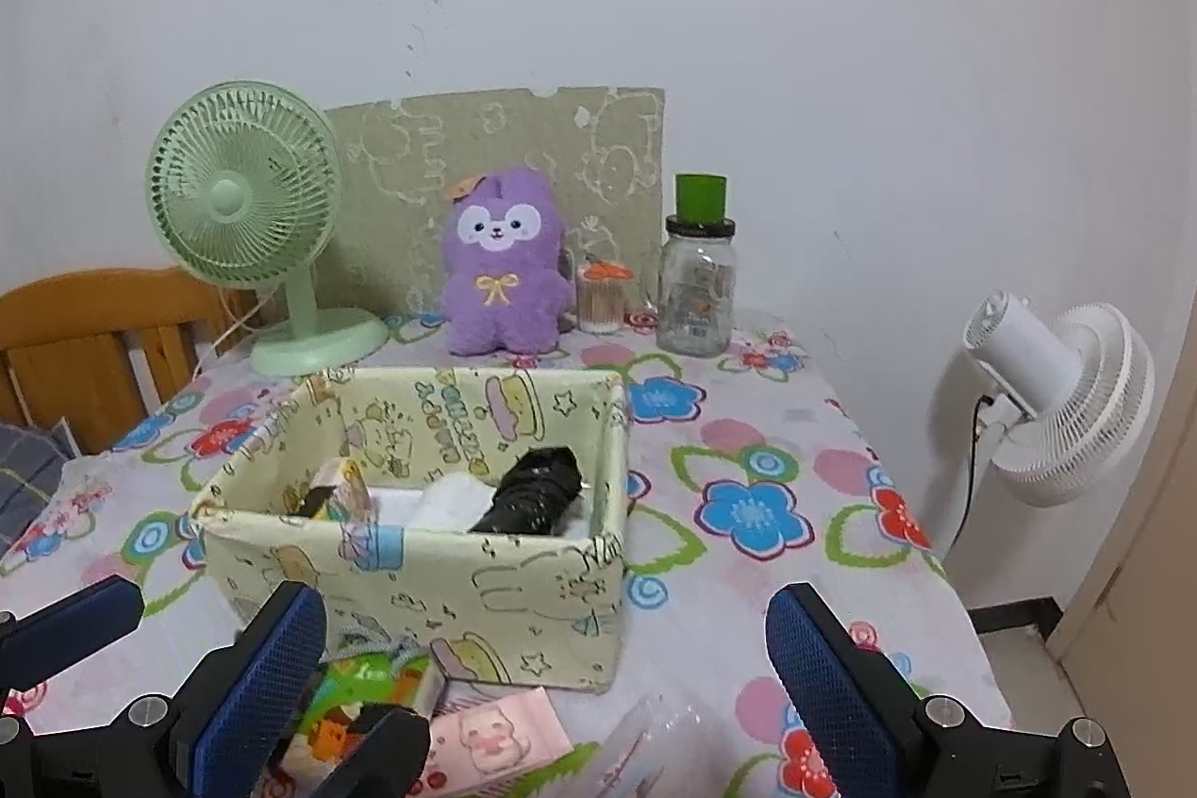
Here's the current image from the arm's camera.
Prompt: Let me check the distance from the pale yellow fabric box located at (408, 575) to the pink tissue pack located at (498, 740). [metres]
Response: About 0.086 metres.

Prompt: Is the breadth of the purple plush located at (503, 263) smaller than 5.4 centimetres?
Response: No.

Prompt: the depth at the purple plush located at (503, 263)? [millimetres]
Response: About 595 millimetres.

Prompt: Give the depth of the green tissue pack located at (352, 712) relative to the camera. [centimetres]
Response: About 22.0 centimetres.

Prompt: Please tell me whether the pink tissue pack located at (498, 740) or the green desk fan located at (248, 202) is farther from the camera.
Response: The green desk fan.

